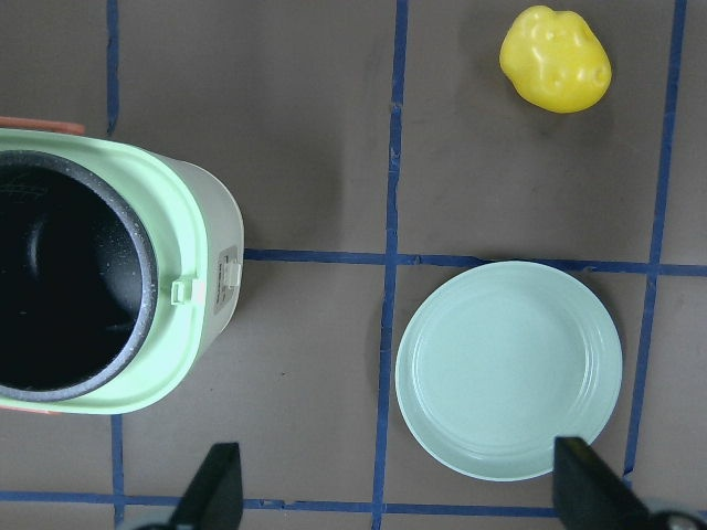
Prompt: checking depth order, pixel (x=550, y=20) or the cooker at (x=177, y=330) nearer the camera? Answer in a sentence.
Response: Of pixel (x=550, y=20) and the cooker at (x=177, y=330), the one in front from the camera's view is the cooker at (x=177, y=330).

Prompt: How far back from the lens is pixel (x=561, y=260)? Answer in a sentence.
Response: Pixel (x=561, y=260) is at a depth of 18.2 in.

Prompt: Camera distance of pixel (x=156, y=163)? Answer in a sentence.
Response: The depth at pixel (x=156, y=163) is 11.2 in.

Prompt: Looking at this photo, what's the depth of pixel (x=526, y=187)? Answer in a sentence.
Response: Pixel (x=526, y=187) appears at a camera distance of 17.8 in.

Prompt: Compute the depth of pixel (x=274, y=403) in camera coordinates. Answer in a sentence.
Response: Measured from the camera, pixel (x=274, y=403) is 18.7 in away.

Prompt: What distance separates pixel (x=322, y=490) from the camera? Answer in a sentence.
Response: From the viewpoint of this photo, pixel (x=322, y=490) is 19.2 in away.

